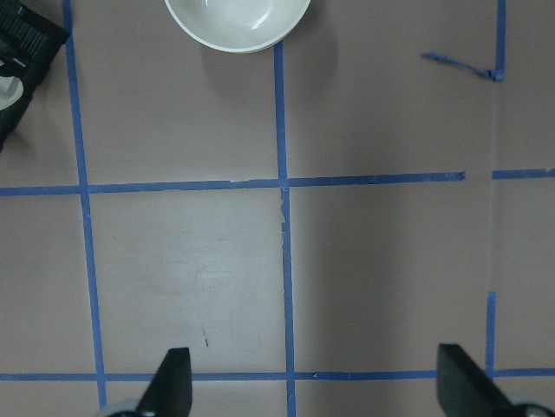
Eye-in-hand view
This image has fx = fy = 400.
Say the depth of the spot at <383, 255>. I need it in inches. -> 18.8 in
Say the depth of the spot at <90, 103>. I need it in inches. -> 18.6 in
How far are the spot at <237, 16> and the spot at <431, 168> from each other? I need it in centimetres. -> 27.9 cm
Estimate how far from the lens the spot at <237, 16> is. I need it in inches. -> 17.6 in
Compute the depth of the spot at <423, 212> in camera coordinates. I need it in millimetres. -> 467 mm
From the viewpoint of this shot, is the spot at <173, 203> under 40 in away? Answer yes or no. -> Yes
